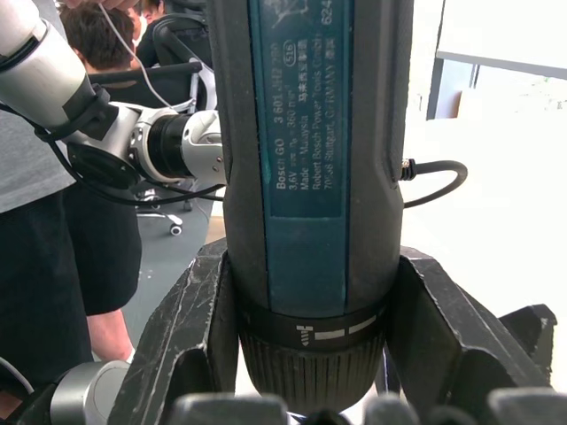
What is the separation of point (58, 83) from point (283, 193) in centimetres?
27.2

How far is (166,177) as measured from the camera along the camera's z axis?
30.1 centimetres

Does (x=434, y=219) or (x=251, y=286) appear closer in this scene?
(x=251, y=286)

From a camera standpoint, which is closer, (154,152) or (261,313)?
(261,313)

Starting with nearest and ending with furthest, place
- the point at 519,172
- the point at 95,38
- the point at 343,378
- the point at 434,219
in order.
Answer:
the point at 343,378 < the point at 434,219 < the point at 519,172 < the point at 95,38

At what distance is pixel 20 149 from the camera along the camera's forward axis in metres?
0.419

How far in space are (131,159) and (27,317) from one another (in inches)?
14.08

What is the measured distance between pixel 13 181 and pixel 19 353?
24.8cm

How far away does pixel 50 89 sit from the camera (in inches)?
9.99

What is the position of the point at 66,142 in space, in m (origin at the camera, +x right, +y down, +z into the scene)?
(-0.181, -0.056, 0.285)

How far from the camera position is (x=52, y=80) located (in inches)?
9.91

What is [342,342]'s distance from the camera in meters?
0.073

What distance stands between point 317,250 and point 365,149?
0.020 meters

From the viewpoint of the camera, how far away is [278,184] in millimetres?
62

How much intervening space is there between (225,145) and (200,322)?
0.033 meters

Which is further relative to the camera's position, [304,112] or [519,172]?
[519,172]

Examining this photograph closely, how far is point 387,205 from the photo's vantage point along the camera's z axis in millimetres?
65

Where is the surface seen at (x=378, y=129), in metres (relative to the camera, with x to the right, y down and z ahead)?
(0.016, -0.014, 0.060)

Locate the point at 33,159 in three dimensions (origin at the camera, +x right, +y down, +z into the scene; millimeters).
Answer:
(-324, -64, 443)

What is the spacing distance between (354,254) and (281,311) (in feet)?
0.063

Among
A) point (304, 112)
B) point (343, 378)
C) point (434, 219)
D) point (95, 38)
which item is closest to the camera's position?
point (304, 112)

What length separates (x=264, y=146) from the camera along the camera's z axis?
2.41 inches

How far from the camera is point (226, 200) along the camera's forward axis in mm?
70
